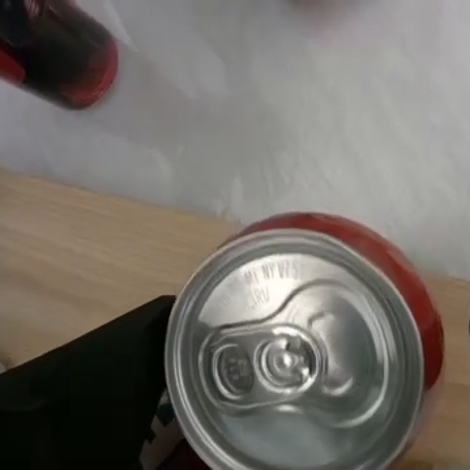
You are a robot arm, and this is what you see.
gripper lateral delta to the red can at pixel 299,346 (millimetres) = 7 left
